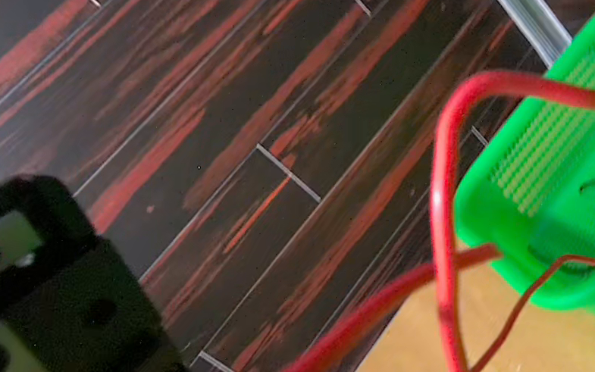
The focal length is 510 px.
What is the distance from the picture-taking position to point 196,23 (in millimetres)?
684

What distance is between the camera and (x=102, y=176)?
0.70 metres

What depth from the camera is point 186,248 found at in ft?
2.36

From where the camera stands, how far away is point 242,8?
2.261ft

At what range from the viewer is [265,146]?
2.351 feet

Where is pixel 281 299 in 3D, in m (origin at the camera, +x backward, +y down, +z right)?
(-0.748, 0.142, -0.010)

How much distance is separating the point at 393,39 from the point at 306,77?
13.8cm

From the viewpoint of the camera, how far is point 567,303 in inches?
12.40

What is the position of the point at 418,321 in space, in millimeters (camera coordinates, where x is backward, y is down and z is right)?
(-633, 158, 152)

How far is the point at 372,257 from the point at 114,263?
62.9 cm

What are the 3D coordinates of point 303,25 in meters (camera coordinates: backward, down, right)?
(-0.702, -0.205, 0.013)

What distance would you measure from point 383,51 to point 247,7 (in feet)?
0.62

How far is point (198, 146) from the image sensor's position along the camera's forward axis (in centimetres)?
70.5

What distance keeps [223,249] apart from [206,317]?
8.2cm

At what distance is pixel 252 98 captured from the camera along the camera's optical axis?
0.71 m

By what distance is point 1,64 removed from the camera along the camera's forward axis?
2.183 ft
